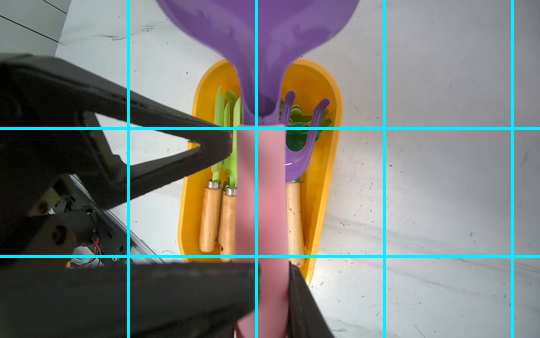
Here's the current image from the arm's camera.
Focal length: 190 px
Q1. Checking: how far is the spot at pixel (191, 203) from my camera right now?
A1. 0.236 m

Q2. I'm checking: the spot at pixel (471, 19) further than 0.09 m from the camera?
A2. yes

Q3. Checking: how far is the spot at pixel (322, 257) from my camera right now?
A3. 0.251 m

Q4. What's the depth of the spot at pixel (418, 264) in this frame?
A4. 0.220 m

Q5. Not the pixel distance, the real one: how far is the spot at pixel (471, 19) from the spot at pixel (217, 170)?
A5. 0.321 m

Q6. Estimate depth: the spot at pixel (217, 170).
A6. 0.242 m

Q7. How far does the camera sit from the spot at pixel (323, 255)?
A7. 0.250 m

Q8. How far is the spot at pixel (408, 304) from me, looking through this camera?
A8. 0.224 m

